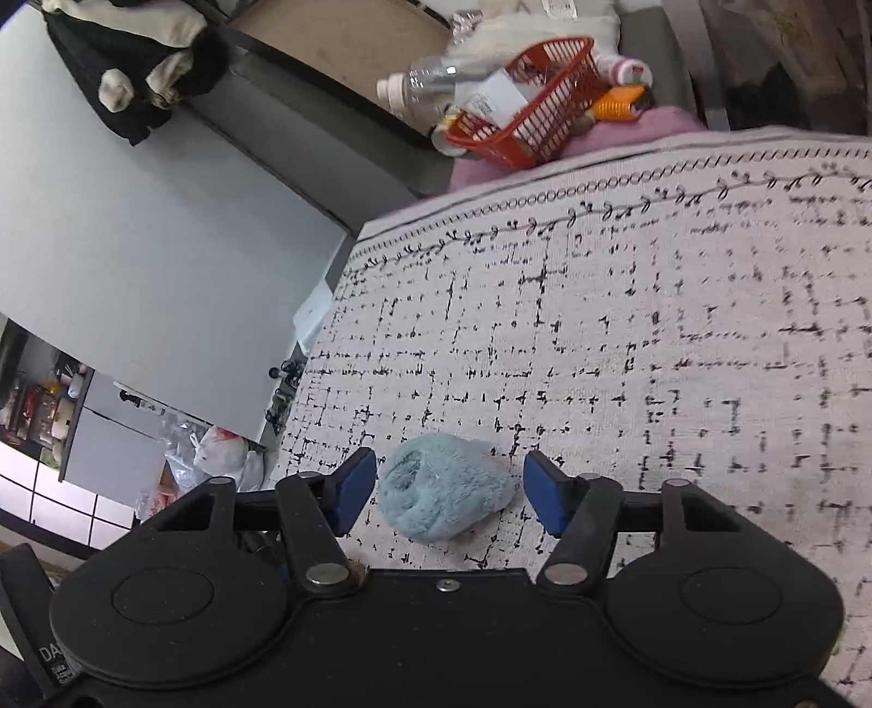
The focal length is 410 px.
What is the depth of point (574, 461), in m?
0.253
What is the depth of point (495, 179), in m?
0.473
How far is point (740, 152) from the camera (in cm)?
23.3
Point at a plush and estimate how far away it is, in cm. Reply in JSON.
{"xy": [444, 499], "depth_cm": 24.2}
